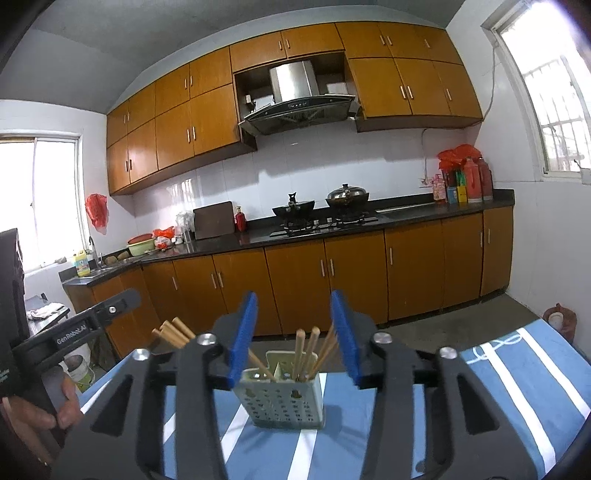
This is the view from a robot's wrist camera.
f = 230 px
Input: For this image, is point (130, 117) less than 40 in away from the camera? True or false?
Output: false
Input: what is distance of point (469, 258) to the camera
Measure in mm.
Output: about 1240 mm
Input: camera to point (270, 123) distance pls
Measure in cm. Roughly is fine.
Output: about 154 cm
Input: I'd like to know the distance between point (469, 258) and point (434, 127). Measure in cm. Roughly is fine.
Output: about 120 cm
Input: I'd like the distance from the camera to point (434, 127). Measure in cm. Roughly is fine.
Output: about 158 cm
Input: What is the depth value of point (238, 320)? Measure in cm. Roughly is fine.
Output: about 10 cm
